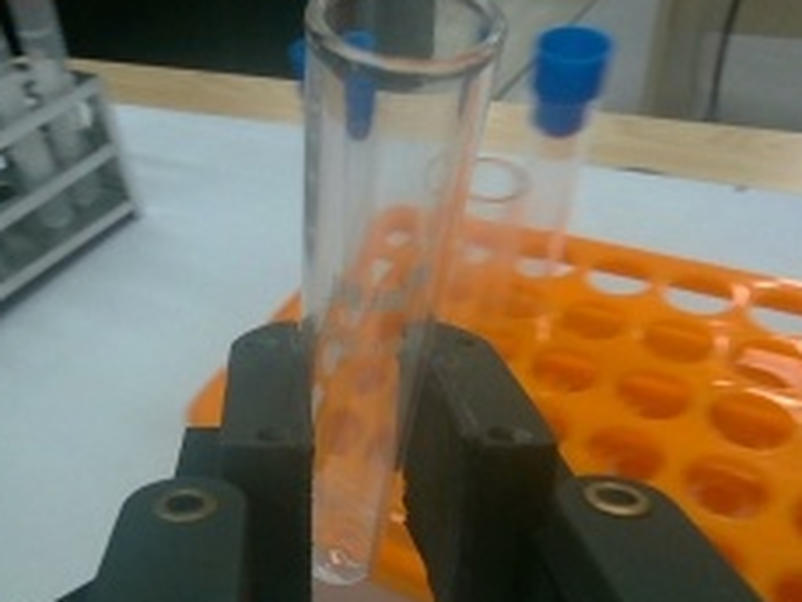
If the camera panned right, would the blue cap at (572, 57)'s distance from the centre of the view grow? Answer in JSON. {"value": "no"}
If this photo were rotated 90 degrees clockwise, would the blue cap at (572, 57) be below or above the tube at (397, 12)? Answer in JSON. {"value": "below"}
